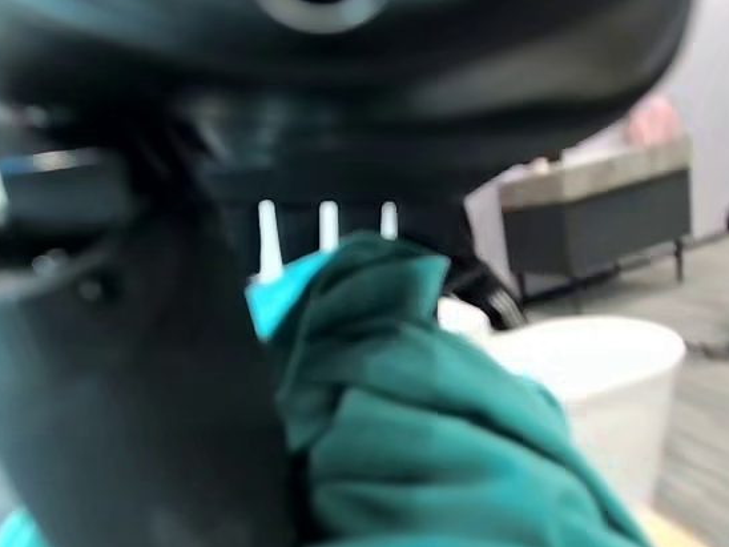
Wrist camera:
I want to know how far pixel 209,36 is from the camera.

About 5.2 centimeters

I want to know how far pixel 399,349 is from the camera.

About 10.3 centimeters

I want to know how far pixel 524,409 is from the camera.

About 9.8 centimeters

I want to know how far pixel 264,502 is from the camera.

About 7.9 centimeters

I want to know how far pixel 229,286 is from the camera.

About 7.4 centimeters

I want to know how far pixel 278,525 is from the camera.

About 8.1 centimeters

